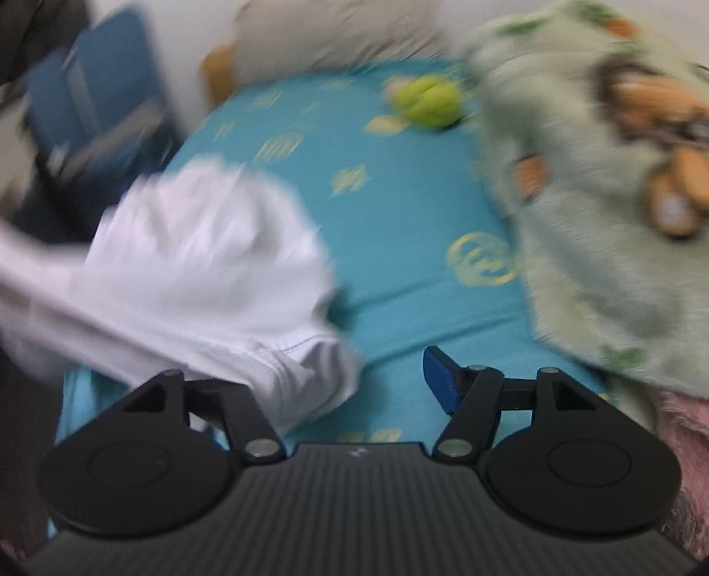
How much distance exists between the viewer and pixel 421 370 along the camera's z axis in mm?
230

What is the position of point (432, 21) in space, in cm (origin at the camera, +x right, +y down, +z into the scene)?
(24.6, -85.1, 84.9)

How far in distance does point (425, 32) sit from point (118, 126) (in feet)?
3.85

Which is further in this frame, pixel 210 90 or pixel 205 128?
pixel 210 90

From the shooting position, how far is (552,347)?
22.4cm

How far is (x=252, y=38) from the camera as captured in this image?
0.83 m

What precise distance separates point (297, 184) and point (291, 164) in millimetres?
71

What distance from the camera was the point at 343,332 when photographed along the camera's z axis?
262 mm

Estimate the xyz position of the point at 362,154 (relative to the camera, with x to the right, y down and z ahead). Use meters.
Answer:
(0.005, -0.185, 0.486)

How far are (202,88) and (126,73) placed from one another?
34.8cm

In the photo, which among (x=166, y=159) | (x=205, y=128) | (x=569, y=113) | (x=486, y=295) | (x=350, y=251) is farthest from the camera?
(x=166, y=159)

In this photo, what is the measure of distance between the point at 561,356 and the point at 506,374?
52 millimetres

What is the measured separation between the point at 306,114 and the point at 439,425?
0.67 m

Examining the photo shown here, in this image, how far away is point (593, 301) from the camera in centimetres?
19.4

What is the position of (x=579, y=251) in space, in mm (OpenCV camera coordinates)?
(159, -17, 199)

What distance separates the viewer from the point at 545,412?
64 mm

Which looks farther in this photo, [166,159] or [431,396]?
[166,159]

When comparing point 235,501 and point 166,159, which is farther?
point 166,159

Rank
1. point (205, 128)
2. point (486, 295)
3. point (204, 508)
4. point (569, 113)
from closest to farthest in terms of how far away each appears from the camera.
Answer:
point (204, 508) < point (569, 113) < point (486, 295) < point (205, 128)

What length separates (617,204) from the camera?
15.9 centimetres

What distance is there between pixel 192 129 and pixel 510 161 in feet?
4.29

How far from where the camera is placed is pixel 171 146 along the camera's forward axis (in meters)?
0.93

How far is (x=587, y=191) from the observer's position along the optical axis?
18.3cm
